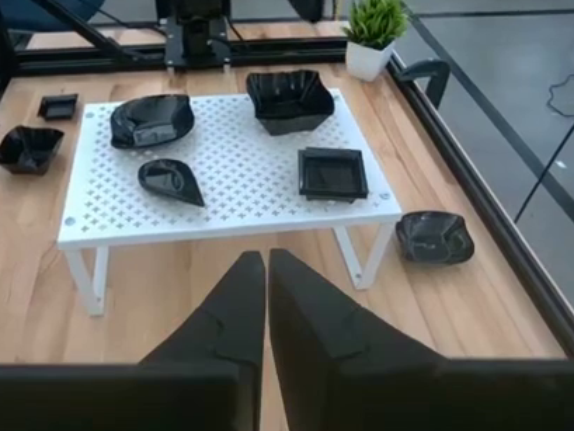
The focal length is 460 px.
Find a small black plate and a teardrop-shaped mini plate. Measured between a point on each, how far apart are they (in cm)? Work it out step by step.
Small black plate: at (331, 167), depth ≈ 44.6 cm
Teardrop-shaped mini plate: at (166, 178), depth ≈ 42.8 cm
Difference in the image plane ≈ 16.1 cm
Depth difference = 44.6 − 42.8 = 1.8 cm
Distance = √(difference in the image plane² + depth difference²) = √(16.1² + 1.8²) = 16.2 cm
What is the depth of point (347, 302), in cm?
7.5
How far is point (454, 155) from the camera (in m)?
0.671
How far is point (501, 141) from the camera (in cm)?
204.9
